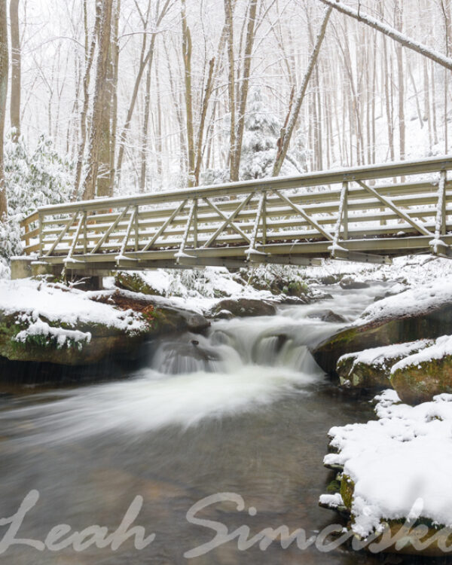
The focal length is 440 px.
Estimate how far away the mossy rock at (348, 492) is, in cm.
372.7
